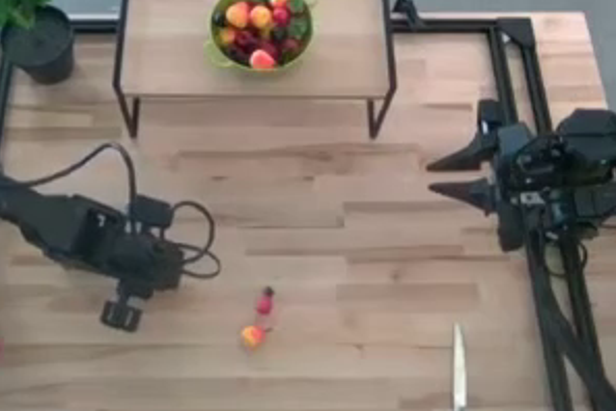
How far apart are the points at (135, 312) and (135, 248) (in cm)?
15.4
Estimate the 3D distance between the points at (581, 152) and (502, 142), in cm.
8.2
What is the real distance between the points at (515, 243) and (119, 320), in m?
0.517
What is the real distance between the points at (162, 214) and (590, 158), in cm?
54.4
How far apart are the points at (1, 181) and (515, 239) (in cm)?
58.9
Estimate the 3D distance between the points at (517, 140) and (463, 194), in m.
0.106
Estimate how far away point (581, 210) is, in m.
0.893
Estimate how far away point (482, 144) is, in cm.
82.8
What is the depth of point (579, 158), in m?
0.737
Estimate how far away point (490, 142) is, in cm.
82.6
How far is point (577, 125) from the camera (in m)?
0.723
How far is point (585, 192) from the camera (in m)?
0.903
